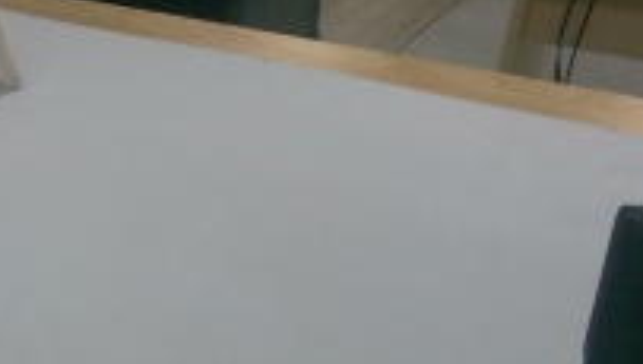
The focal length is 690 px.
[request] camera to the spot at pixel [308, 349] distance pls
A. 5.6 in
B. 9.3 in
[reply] B
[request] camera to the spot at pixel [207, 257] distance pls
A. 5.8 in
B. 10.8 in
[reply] B
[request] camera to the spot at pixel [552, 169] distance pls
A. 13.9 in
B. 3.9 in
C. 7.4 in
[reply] A
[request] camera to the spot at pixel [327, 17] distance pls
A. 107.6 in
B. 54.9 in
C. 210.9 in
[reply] A
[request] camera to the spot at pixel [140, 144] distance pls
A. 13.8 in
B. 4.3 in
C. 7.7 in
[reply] A
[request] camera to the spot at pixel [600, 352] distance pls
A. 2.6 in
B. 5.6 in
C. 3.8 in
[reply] C
